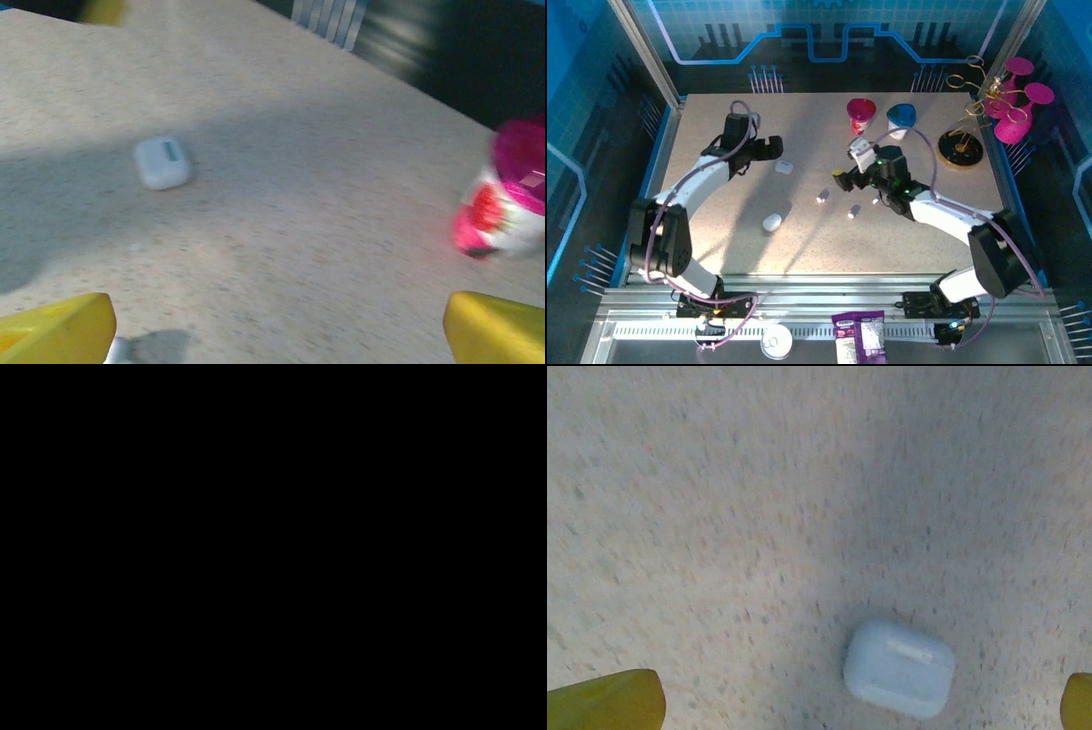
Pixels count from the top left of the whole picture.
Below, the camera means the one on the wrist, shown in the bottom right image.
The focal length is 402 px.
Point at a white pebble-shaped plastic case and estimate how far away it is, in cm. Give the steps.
Pixel: (899, 667)
Opposite edges: (846, 652), (951, 684)
Apparent span = √((951 - 846)² + (684 - 652)²) = 110 px
Physical span ≈ 6.0 cm
Depth = focal length × physical span / apparent span = 402 × 6.0 / 110 = 21.9 cm
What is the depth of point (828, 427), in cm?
27.3
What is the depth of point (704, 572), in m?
0.229
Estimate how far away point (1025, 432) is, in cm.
30.4
